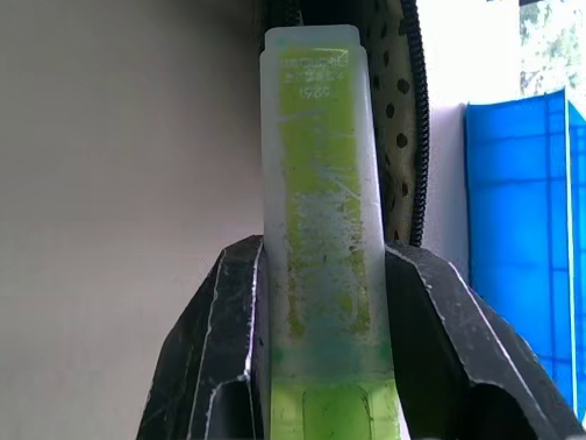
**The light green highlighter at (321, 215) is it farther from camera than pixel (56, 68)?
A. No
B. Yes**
A

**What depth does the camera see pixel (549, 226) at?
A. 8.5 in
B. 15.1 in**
B

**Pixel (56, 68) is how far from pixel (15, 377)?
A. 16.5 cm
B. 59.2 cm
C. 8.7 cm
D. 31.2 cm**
C

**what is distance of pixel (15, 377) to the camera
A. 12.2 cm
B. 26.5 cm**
A

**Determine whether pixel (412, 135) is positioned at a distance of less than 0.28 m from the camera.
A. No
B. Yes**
B

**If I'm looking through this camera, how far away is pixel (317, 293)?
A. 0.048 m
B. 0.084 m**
B

